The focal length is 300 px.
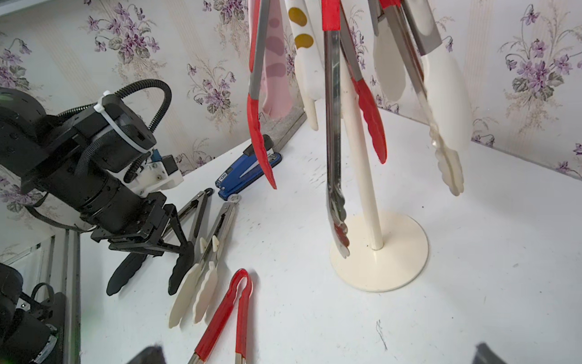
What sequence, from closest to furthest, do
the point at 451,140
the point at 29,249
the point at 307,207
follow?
the point at 451,140, the point at 307,207, the point at 29,249

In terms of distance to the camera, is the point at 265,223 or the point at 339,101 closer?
the point at 339,101

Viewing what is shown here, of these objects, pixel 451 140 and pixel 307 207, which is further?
pixel 307 207

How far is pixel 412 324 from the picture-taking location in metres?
0.339

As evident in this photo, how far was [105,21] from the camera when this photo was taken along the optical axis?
626mm

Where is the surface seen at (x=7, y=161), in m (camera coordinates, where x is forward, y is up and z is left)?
(0.324, 0.019, 0.280)

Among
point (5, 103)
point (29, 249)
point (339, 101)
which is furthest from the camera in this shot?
point (29, 249)

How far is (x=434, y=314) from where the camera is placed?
0.341 m

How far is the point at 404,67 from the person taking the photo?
280 mm

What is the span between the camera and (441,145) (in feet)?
0.941

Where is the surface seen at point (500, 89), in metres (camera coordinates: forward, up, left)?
(0.504, 0.148, -0.363)

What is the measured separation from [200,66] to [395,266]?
0.605m

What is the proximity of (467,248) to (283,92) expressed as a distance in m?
0.311

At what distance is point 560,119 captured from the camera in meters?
0.444

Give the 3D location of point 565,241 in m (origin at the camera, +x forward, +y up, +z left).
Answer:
(0.358, -0.070, -0.348)

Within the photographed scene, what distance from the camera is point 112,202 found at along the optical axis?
1.286 ft

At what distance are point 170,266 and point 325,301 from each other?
0.283m

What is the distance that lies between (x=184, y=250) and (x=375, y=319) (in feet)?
1.018

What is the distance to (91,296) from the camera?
529 millimetres

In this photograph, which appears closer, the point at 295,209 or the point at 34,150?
the point at 34,150

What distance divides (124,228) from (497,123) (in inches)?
24.51

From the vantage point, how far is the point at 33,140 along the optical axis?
324 millimetres

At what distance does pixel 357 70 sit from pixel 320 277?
0.270 metres
